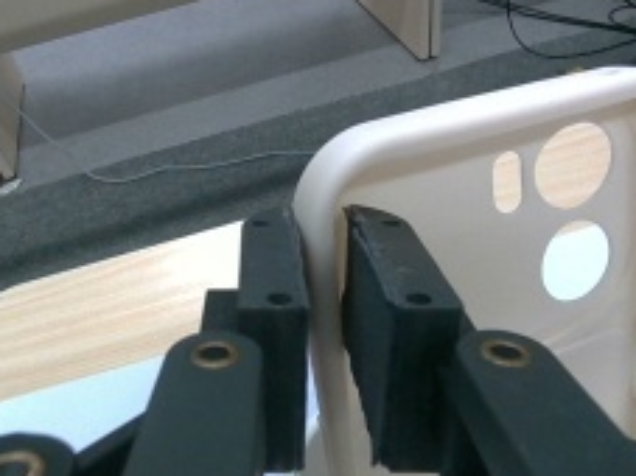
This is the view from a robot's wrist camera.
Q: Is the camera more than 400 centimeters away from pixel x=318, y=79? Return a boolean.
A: False
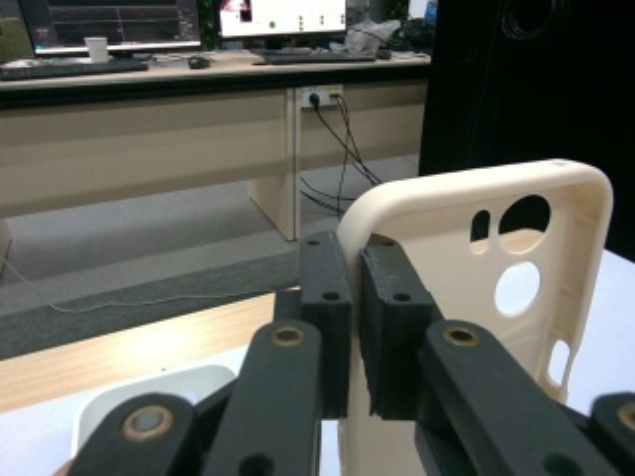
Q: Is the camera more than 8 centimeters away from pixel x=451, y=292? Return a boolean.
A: True
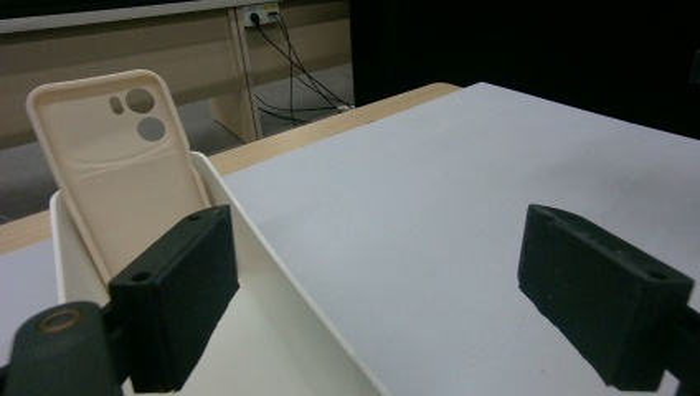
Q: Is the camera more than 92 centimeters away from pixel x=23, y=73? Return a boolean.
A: True
